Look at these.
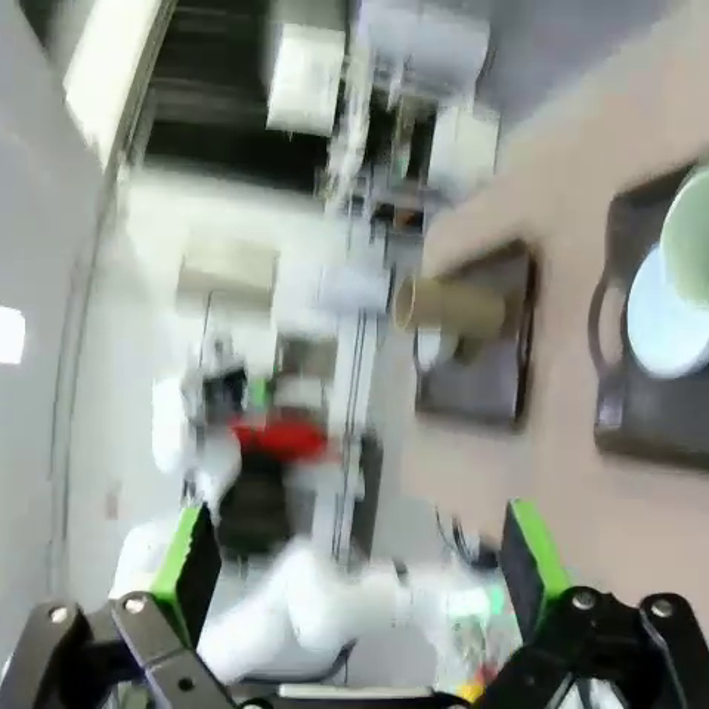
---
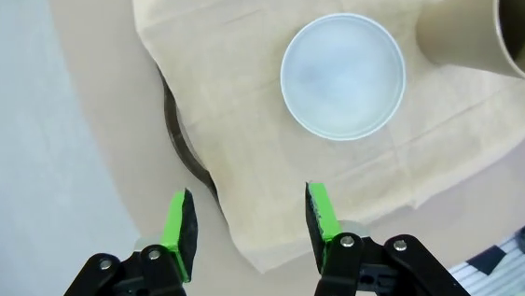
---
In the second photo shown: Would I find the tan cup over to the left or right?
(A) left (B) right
B

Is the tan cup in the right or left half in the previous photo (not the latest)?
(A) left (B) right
B

